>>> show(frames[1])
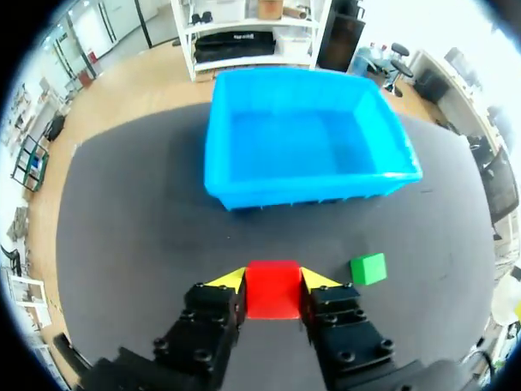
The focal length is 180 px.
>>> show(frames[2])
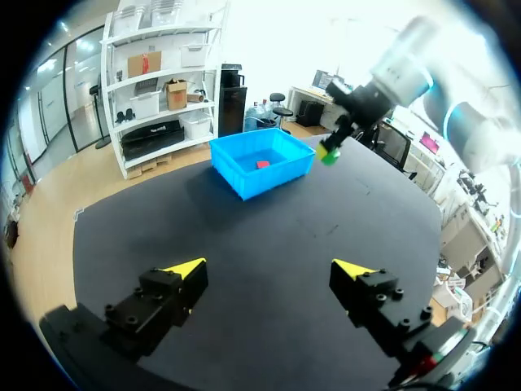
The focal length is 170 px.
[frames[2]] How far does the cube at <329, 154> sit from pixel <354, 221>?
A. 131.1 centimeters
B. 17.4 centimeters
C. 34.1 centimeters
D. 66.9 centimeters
B

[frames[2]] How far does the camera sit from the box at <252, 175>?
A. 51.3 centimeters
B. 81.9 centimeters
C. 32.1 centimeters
C

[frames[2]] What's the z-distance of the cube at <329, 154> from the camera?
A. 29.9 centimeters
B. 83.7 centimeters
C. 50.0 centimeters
A

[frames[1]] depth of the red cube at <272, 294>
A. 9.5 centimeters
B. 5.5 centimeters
A

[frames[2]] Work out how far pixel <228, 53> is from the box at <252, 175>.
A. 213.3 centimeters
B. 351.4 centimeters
A

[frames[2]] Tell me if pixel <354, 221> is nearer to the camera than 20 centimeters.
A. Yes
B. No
B

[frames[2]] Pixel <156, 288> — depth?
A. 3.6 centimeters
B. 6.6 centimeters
B

